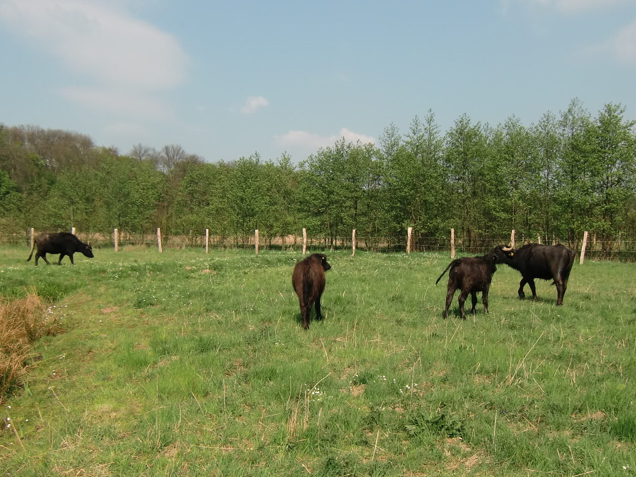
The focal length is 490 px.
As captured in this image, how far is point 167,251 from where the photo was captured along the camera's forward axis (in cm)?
3663

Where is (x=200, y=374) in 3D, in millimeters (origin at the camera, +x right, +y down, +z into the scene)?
(-1811, 2107, 7445)

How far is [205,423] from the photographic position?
5.93 metres

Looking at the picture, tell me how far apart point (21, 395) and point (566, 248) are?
1276 centimetres

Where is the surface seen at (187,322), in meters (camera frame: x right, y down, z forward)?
(-2.87, 1.88, 10.72)

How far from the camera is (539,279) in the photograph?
17.2 meters

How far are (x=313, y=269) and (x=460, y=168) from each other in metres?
35.3

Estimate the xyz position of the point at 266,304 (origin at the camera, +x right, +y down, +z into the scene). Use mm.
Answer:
(-1273, 1654, 12065)

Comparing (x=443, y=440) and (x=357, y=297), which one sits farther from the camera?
(x=357, y=297)

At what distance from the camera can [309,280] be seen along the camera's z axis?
980 cm

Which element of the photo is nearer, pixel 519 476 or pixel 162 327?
pixel 519 476

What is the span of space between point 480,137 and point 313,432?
136ft

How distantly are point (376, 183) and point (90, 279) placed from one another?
1300 inches

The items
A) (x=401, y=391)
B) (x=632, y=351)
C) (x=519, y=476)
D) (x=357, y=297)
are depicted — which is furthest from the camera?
(x=357, y=297)

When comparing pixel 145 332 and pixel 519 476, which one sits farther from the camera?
pixel 145 332

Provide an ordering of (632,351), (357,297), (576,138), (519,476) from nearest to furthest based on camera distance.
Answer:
1. (519,476)
2. (632,351)
3. (357,297)
4. (576,138)

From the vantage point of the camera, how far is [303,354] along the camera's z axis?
8134mm

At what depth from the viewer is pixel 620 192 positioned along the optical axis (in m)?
35.4

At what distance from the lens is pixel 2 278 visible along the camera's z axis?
16883mm

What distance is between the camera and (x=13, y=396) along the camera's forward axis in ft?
26.0

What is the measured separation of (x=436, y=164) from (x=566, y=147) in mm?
10151

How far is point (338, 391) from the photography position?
21.3 ft

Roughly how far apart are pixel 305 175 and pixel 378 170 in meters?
7.32
